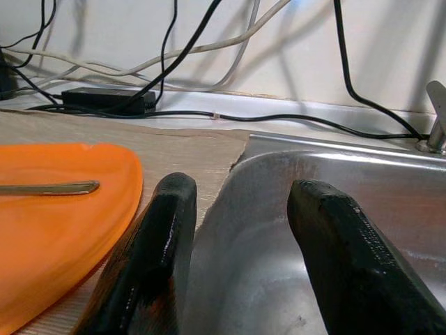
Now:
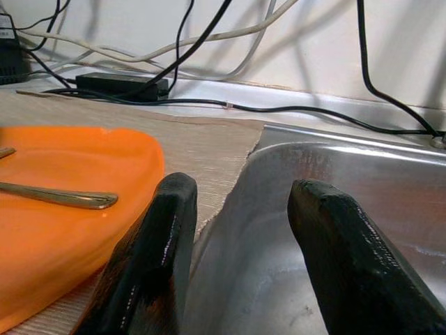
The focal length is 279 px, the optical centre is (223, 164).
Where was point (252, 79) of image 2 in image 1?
[239, 89]
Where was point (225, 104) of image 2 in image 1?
[212, 114]
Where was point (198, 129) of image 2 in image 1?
[184, 141]
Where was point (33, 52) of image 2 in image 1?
[19, 69]
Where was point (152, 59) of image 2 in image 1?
[138, 72]
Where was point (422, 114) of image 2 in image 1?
[406, 118]
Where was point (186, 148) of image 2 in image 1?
[169, 161]
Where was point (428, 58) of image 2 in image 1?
[409, 63]
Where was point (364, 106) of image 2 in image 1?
[349, 112]
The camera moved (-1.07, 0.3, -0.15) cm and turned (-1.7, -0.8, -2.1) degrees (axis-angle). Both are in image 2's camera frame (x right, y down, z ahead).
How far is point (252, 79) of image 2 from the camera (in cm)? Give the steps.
Same point in image 1: (239, 89)
Lens distortion: small
With the camera's turn undone = (239, 89) rotated by (1.7, 0.8, 2.1) degrees = (246, 81)
Disparity in x = 246 − 252 = -6 px, too small to triangulate
Estimated depth ≈ 43.7 cm
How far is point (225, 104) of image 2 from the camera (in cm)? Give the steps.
Same point in image 1: (212, 114)
Lens distortion: small
With the camera's turn undone = (212, 114) rotated by (1.7, 0.8, 2.1) degrees = (218, 105)
Disparity in x = 218 − 225 = -7 px, too small to triangulate
Estimated depth ≈ 42.3 cm
